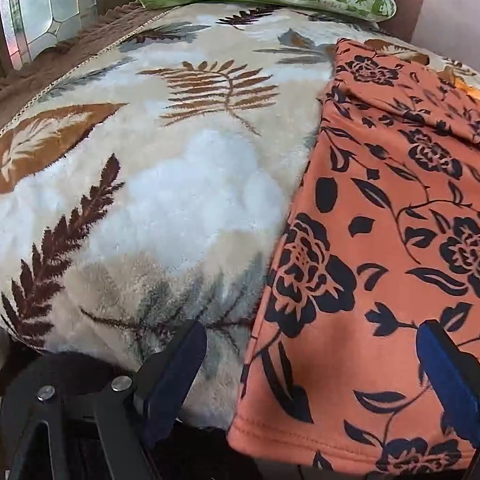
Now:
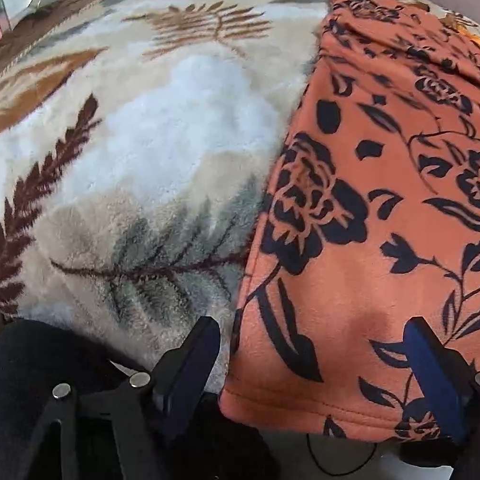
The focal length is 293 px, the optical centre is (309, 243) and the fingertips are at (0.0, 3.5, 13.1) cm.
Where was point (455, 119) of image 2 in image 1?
[443, 186]
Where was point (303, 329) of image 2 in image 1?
[298, 381]
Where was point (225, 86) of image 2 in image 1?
[236, 164]
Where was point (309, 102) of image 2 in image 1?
[309, 180]
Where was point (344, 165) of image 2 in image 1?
[337, 241]
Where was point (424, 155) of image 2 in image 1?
[410, 227]
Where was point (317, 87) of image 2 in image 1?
[317, 165]
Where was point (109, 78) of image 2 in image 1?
[129, 140]
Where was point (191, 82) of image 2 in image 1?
[205, 158]
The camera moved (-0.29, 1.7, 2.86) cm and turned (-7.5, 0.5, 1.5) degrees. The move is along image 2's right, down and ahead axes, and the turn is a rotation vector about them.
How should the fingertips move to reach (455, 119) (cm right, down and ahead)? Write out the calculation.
In image 1: (443, 186)
Lens distortion: too large to triangulate
Depth ≈ 20.5 cm
Right of the camera ≈ 12.0 cm
Down from the camera ≈ -10.3 cm
From the fingertips = (right, down, depth) − fingertips = (12.0, -10.3, 20.5) − (0.0, 3.5, 13.1) = (12.0, -13.8, 7.4) cm
Would the fingertips close on that exact spot? no
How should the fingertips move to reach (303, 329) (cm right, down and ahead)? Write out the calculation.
In image 1: (298, 381)
Lens distortion: too large to triangulate
Depth ≈ 12.6 cm
Right of the camera = (x − centre x) × depth ÷ focal length = (303 − 309) × 12.6 ÷ 293 = -0.3 cm
Down from the camera = (y − centre y) × depth ÷ focal length = (329 − 243) × 12.6 ÷ 293 = 3.7 cm
From the fingertips = (right, down, depth) − fingertips = (-0.3, 3.7, 12.6) − (0.0, 3.5, 13.1) = (-0.3, 0.2, -0.5) cm
Would the fingertips close on that exact spot? yes
